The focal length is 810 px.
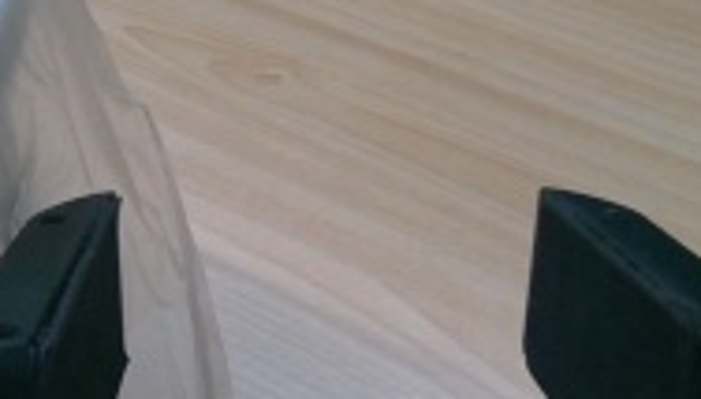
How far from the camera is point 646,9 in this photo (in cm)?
35.4

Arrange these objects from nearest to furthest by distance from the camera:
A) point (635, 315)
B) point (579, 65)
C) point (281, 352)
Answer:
point (635, 315) < point (281, 352) < point (579, 65)

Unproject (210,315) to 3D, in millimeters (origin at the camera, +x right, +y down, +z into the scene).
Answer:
(-41, 34, 235)

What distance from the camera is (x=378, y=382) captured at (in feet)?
0.754

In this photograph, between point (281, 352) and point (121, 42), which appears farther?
point (121, 42)

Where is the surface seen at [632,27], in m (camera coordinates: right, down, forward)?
(0.114, -0.070, 0.346)

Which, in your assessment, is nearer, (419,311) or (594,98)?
(419,311)

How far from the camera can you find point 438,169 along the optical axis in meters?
0.284

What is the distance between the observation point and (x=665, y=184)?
0.956 ft

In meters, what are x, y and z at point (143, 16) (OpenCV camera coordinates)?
(-0.083, -0.073, 0.316)

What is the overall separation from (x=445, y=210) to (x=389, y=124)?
0.135 feet

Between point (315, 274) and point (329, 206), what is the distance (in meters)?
0.027

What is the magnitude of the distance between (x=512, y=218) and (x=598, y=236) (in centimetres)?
18.3

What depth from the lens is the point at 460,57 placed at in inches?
12.66

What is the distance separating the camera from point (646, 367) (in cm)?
8.2

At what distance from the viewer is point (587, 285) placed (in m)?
0.093

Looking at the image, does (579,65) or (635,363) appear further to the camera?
(579,65)

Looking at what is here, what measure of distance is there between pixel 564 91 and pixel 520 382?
127mm

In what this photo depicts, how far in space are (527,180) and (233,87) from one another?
0.110 m

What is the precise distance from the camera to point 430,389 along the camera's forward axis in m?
0.230

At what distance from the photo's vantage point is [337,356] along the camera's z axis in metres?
0.233

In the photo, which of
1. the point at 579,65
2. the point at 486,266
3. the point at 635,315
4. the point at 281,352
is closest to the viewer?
the point at 635,315

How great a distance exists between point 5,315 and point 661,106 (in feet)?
0.953
